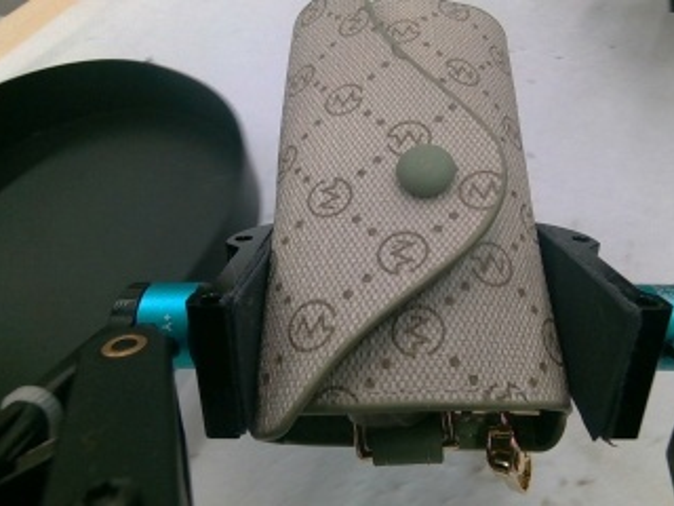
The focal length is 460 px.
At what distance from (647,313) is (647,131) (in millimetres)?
198

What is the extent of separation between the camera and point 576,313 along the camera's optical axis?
7.6cm

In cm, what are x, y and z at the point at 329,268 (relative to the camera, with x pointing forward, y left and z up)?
(7.2, 0.1, -0.2)

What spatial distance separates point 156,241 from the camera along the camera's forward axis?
0.202 meters

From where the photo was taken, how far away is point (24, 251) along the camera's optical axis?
0.205 meters

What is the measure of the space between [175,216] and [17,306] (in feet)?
0.231

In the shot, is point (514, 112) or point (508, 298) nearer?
point (508, 298)

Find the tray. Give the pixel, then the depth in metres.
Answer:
[49, 235], 0.209 metres

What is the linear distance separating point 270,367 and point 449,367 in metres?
0.027

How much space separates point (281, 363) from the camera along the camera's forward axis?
70 mm

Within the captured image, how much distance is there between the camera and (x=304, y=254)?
0.074 m

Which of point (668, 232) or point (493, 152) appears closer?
point (493, 152)

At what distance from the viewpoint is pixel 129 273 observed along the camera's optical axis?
195 millimetres

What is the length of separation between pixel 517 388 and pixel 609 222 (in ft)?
0.511

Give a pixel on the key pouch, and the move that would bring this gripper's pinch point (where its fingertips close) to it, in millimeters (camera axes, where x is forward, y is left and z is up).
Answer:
(399,235), offset (-42, 7, 10)

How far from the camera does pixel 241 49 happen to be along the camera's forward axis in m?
0.272

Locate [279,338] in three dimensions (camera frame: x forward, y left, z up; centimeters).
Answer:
(7.2, 0.9, -1.3)

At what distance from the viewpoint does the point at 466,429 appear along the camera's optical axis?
7.3 centimetres

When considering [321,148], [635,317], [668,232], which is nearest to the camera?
[635,317]
